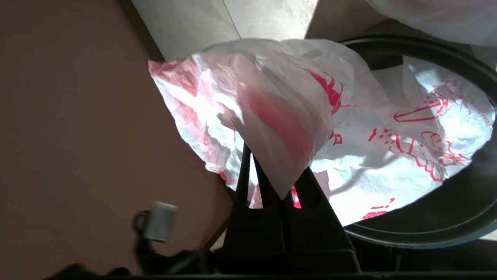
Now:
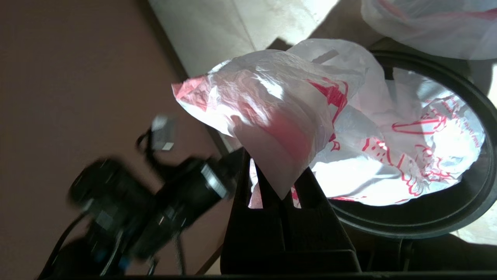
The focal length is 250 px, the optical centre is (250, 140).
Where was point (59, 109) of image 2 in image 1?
[14, 103]
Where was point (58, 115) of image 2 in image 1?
[14, 110]
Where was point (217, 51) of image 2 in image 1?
[196, 36]
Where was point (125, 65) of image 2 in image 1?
[94, 52]
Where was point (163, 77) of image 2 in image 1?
[138, 65]
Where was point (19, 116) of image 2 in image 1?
out of view
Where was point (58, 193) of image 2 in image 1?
[17, 199]
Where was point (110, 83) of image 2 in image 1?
[76, 72]
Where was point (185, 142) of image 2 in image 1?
[165, 135]
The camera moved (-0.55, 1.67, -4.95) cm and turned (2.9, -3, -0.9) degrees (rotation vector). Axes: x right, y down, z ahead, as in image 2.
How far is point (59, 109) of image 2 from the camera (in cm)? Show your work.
Same point in image 1: (14, 103)
Lens distortion: small
Corrected for the turn = (14, 103) rotated by (-2.9, 3, 0.9) degrees = (39, 114)
Shift in x = 39 - 59 = -20 px
Pixels from centre = 39 - 250 = -211 px
Depth = (focal length * move right - pixels from centre * move ahead) / shift = (250 * (-0.55) - (-211) * (-4.95)) / (-20) = (-137.5 - 1044.45) / (-20) = -1181.95 / (-20) = 59.1 cm
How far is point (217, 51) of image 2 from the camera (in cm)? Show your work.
Same point in image 1: (196, 36)
Lens distortion: small
Corrected for the turn = (196, 36) rotated by (-2.9, 3, 0.9) degrees = (212, 51)
Shift in x = 212 - 217 = -5 px, too small to triangulate
Estimated depth ≈ 70.7 cm
